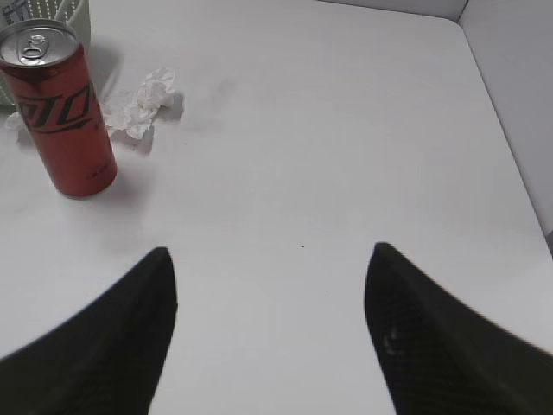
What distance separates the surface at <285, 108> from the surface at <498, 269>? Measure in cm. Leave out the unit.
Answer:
27
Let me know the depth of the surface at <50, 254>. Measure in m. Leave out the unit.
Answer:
0.34
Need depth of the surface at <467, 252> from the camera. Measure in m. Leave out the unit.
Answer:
0.39
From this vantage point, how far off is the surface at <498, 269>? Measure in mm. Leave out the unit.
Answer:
381
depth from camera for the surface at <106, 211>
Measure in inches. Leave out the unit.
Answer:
15
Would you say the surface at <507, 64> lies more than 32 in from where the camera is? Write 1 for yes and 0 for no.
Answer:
0
